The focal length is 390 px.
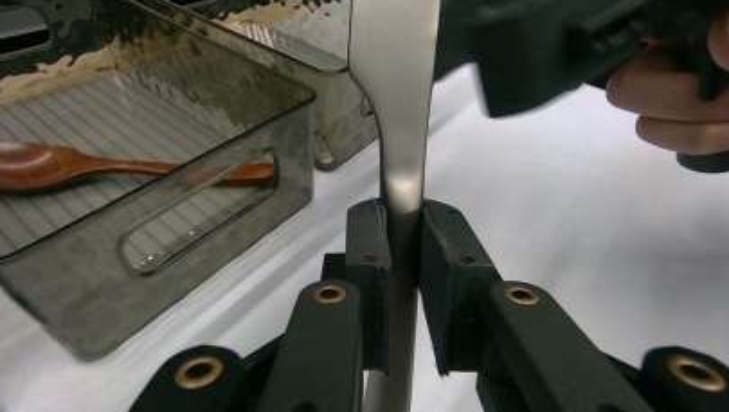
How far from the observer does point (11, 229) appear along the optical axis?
22.1 centimetres

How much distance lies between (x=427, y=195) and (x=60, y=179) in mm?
230

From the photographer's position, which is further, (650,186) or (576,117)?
(576,117)

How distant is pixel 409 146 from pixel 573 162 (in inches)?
10.40

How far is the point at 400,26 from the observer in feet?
0.299

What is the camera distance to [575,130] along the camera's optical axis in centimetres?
34.5

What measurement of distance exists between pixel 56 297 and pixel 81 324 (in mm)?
21

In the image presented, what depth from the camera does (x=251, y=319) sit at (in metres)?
0.196

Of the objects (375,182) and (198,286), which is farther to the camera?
(375,182)

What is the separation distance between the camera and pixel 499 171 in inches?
11.64

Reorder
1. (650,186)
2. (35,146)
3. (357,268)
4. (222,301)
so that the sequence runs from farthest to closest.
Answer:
(650,186), (35,146), (222,301), (357,268)

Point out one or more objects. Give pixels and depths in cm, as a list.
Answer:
- metal table knife (393, 101): 9.6 cm

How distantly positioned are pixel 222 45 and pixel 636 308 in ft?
0.950

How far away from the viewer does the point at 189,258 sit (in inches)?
7.42

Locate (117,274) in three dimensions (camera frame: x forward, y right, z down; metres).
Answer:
(0.159, -0.100, 0.028)

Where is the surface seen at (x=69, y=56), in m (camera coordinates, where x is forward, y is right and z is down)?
(0.324, -0.244, -0.124)

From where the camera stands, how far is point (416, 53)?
0.093 metres

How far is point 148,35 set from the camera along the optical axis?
11.43 inches
